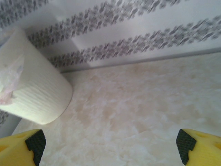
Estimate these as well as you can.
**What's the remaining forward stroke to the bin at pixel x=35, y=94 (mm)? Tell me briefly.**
300 mm forward.

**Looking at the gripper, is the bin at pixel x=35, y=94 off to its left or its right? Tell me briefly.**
It's left for the bin at pixel x=35, y=94.

